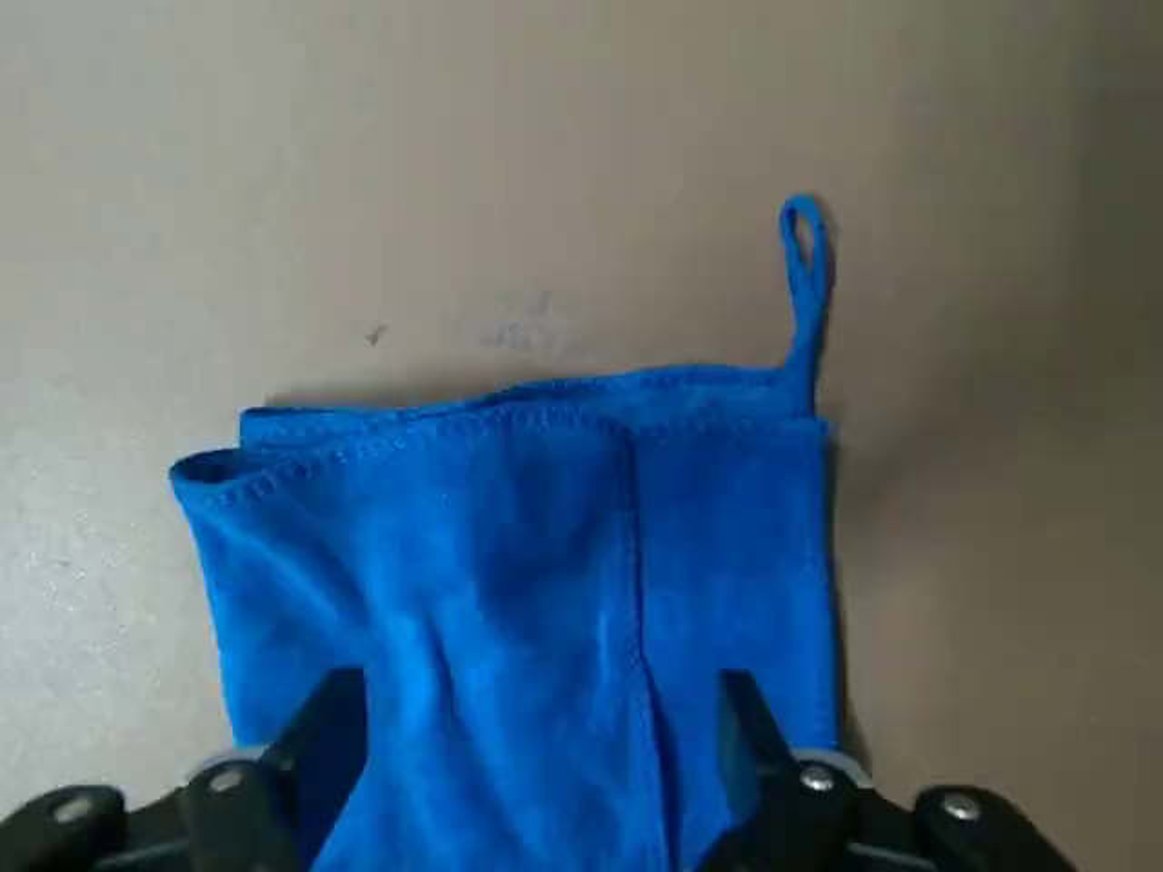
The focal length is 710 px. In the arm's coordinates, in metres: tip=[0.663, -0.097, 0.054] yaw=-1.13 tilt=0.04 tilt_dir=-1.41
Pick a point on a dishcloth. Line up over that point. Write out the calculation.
Dishcloth: at (527, 616)
Going straight down, the gripper lands at: (547, 625)
Offset right in the image ≈ -0.005 m
Offset up in the image ≈ 0.003 m
Image right, in the arm's axes = (cos(yaw), sin(yaw)) = (cos(-1.13), sin(-1.13)) = (0.427, -0.904)
Image up, in the arm's axes = (-sin(yaw), cos(yaw)) = (0.904, 0.427)
Move = offset right × image right + offset up × image up = -0.005 × (0.427, -0.904) + 0.003 × (0.904, 0.427) = (0.001, 0.006) m
Target = tip + move = (0.663, -0.097) + (0.001, 0.006) = (0.664, -0.091) m
Distance to move = √(0.001² + 0.006²) = 0.006 m
Lined up to begin with (within 0.02 m)? 0.006 < 0.02, so yes
